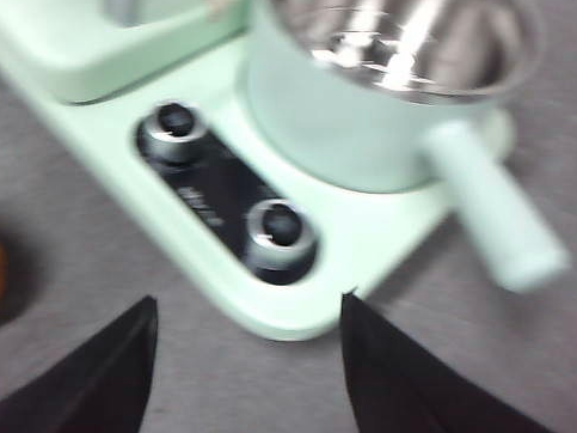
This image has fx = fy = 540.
- Give me the width of the knob at pixel 172,130, please. Report lengths in meters. Answer in JSON.
- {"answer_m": 0.03}
